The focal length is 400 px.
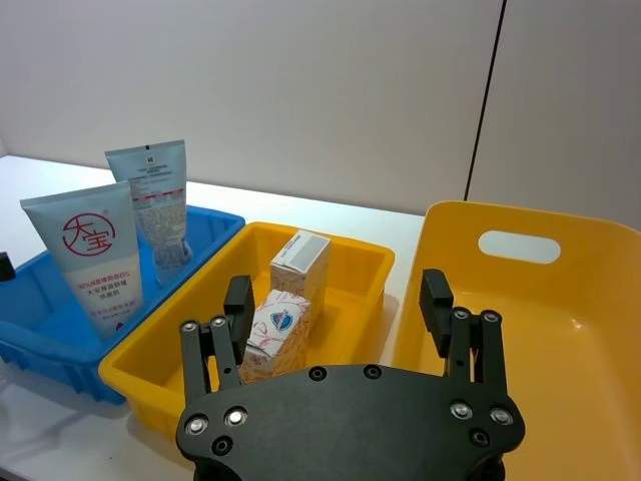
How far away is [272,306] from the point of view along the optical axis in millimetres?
296

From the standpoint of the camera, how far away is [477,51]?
1.553 ft

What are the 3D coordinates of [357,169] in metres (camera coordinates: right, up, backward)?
(0.055, 0.110, -0.624)

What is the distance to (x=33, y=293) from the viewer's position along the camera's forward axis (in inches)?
16.43

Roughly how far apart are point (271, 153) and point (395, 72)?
239mm

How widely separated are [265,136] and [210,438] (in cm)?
58.1

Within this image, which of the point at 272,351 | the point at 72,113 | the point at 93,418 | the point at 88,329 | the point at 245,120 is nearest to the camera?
the point at 272,351

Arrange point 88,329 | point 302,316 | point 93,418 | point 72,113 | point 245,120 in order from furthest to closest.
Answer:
point 72,113
point 245,120
point 88,329
point 93,418
point 302,316

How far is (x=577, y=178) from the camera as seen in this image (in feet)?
1.702

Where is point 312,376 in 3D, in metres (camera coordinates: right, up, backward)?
(-0.003, -0.042, -0.122)

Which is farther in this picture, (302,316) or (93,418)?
(93,418)

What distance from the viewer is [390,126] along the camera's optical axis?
567 millimetres

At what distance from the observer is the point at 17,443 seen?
323mm

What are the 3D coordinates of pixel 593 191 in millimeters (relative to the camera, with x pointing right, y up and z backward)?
(362, 63, -520)

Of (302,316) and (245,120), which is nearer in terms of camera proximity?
(302,316)

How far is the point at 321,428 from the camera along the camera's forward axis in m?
0.105

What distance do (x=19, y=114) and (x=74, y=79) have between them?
190 millimetres

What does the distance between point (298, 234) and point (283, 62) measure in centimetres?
32.1

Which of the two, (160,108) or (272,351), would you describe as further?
(160,108)

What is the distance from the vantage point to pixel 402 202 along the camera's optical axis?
632 mm

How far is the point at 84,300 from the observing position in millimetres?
328

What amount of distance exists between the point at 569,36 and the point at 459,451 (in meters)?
0.500

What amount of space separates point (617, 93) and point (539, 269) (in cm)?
22.7
